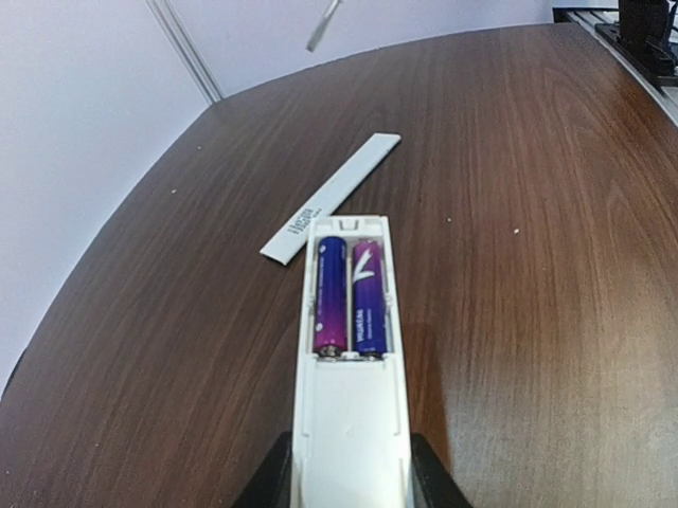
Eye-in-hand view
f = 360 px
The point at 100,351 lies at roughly 26 centimetres from the camera.
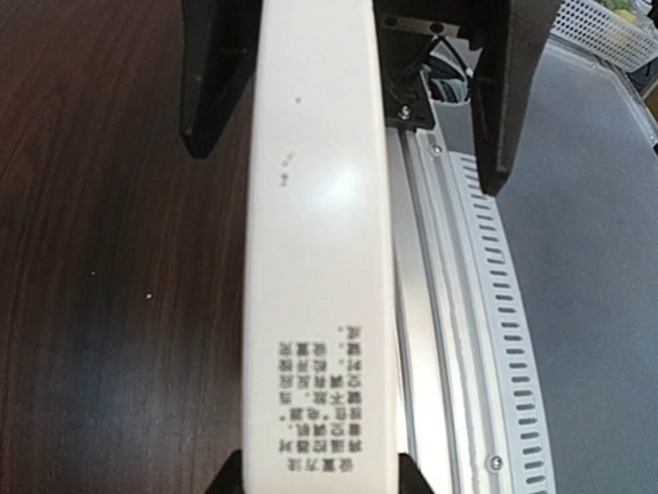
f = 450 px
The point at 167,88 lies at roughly 37 centimetres from the camera.
